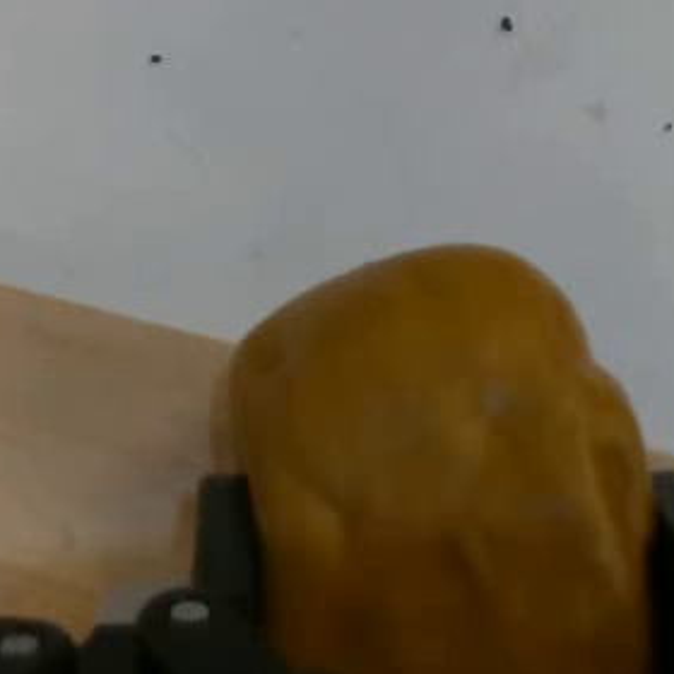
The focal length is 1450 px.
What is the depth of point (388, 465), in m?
0.160
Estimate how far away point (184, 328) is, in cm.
26.7
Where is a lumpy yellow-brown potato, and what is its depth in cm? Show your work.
Location: (460, 473)
Edge pixels: (262, 553), (650, 494)
Size in pixels = sqrt((650 - 262)**2 + (553 - 494)**2) = 392 px
Physical size ~ 4.3 cm
Distance = focal length * physical size / size in pixels = 1450 * 4.3 / 392 = 15.9 cm
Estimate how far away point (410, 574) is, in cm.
15.6
